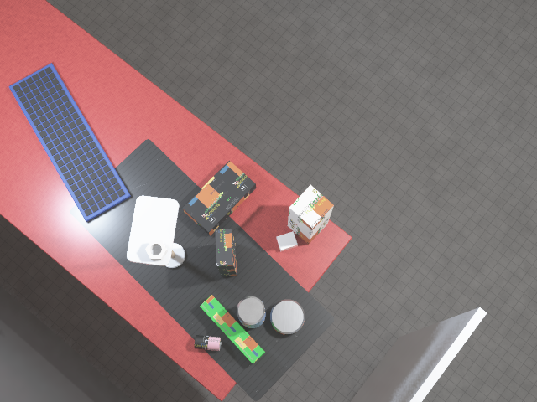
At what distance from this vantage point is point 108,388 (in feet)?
8.216

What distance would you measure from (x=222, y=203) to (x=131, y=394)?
112.1 centimetres

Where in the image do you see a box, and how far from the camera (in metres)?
[232,329], 1.781 metres

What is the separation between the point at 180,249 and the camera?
1860 mm

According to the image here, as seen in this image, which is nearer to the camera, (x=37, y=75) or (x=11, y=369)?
(x=11, y=369)

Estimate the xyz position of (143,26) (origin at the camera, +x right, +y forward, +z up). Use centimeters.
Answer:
(-50.6, 299.7, 71.0)

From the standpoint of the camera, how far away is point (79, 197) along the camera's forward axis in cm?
188.8

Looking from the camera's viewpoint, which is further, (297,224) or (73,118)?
(73,118)

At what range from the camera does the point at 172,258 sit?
6.081 ft

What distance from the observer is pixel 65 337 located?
8.851ft

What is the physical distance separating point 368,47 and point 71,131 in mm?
1452

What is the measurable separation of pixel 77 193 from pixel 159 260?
461 mm

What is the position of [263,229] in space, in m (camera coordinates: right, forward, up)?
(-0.014, 1.880, -0.074)

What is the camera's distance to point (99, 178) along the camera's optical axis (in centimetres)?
190.0

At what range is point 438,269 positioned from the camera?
2750 millimetres

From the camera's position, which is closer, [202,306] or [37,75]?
[202,306]

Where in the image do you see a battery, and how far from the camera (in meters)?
(207, 342), 1.779 meters

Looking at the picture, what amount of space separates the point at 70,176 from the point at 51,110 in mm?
190

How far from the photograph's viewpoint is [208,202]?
6.072ft
